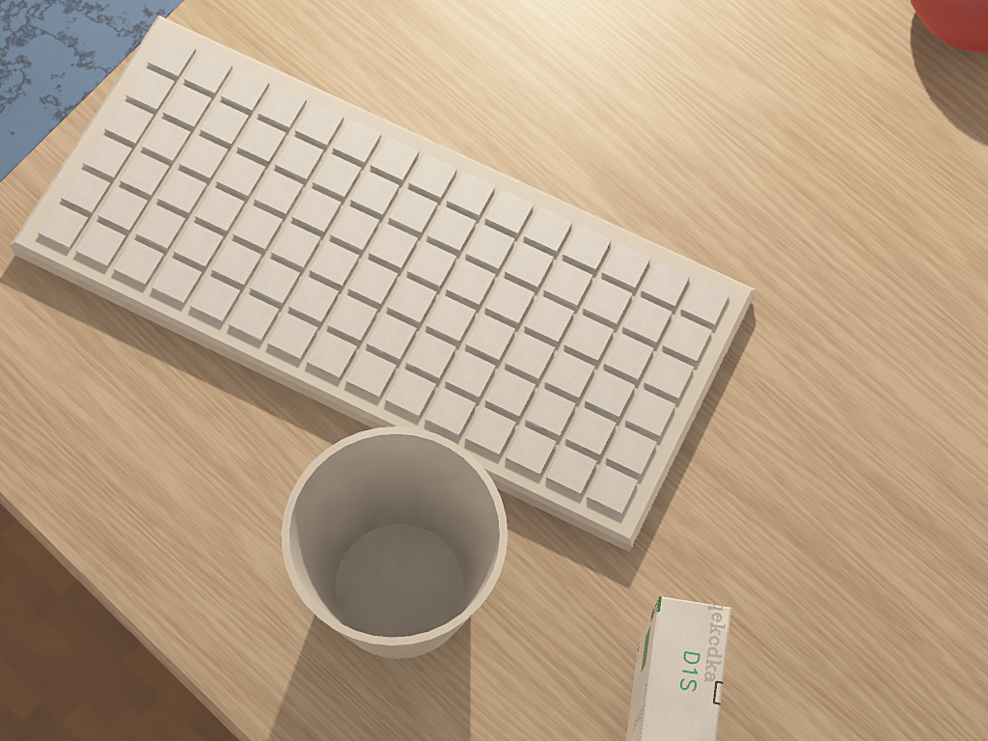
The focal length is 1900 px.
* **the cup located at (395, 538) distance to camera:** 797 mm
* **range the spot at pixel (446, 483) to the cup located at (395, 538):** 56 mm
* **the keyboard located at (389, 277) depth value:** 825 mm
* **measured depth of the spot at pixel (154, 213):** 832 mm
